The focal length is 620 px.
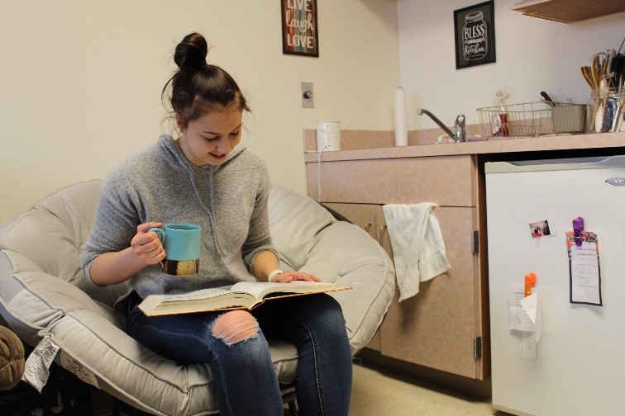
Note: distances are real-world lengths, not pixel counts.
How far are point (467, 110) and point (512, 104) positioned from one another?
0.84 ft

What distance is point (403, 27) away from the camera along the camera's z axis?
9.77 ft

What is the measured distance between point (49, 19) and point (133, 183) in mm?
845

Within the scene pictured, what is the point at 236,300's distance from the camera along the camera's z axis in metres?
1.27

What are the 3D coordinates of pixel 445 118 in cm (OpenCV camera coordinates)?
(59, -40, 279)

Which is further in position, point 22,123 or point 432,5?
point 432,5

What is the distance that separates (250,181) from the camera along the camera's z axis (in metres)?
1.61

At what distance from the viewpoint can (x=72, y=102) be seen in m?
2.00

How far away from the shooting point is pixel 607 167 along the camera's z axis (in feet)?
5.48

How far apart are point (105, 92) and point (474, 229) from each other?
1295mm

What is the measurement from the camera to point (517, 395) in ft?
6.28

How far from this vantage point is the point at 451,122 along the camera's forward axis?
2.77m

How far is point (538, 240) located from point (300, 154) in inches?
43.4

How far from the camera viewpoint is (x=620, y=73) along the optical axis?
2000 mm

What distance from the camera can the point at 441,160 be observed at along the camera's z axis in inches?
81.7

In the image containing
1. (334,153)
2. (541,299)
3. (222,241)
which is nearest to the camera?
(222,241)

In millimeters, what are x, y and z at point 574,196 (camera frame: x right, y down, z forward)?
(729, -33, 1735)

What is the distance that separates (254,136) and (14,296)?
49.8 inches

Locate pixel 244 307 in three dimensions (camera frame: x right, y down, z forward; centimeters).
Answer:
(-14, 20, 126)

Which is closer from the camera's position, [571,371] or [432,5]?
[571,371]

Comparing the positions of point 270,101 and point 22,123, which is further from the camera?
point 270,101

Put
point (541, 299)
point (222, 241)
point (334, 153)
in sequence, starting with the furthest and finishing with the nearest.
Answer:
point (334, 153) → point (541, 299) → point (222, 241)

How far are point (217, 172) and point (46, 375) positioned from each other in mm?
603
